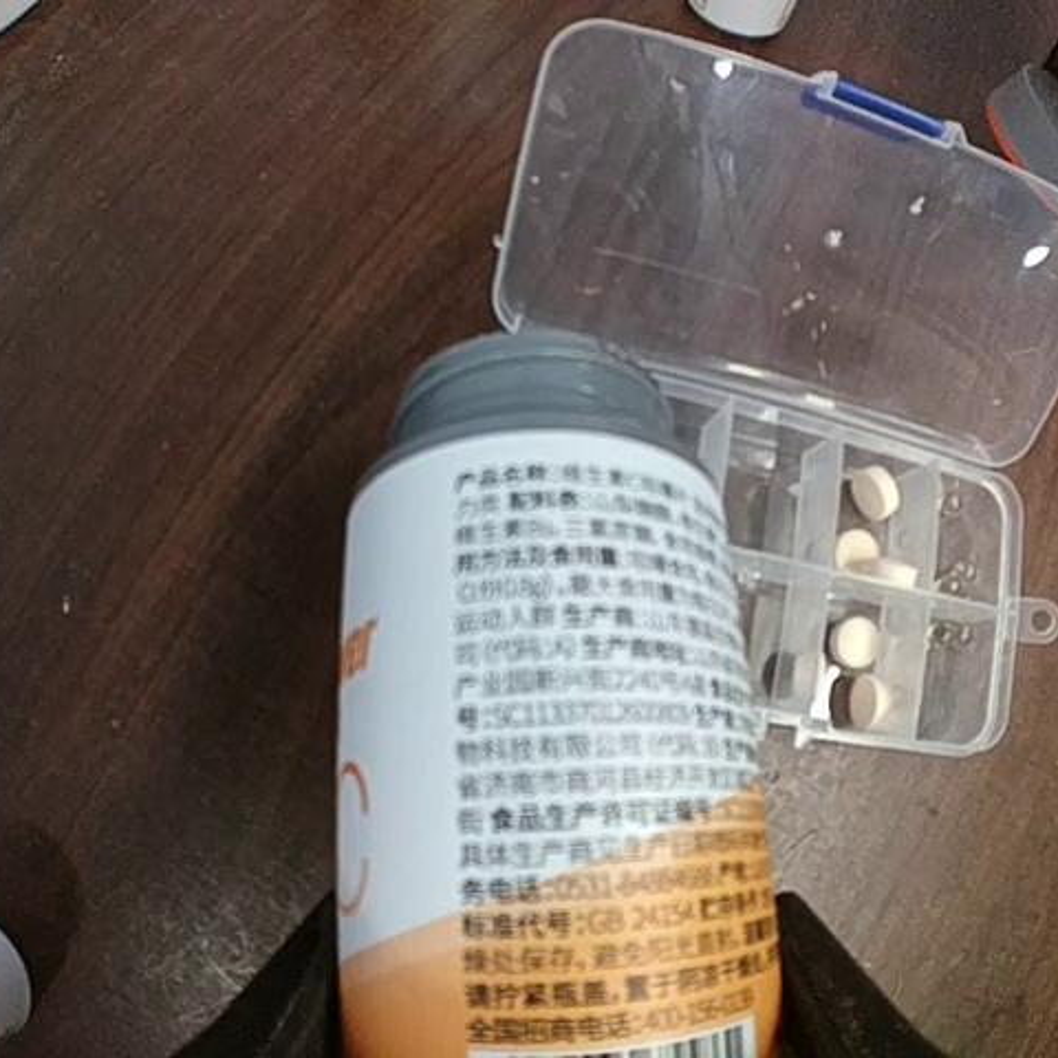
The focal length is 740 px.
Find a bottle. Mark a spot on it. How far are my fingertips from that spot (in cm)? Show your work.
Where the fingertips would meet: at (563, 936), depth ~ 9.3 cm
Bottle: at (552, 887), depth ~ 6.1 cm
Ahead = object depth - fingertip depth = 6.1 - 9.3 = -3.2 cm
Right of the fingertips ~ -0.1 cm
Down from the fingertips ~ -2.3 cm
Distance = sqrt(ahead**2 + right**2 + down**2) = sqrt((-3.2)**2 + (-0.1)**2 + (-2.3)**2) = 3.9 cm
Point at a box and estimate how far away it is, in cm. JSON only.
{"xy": [847, 292], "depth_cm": 13.6}
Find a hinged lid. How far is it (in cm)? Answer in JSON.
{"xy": [735, 214], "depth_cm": 12.8}
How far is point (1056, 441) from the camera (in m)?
0.18
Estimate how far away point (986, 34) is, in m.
0.21
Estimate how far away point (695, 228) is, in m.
0.13
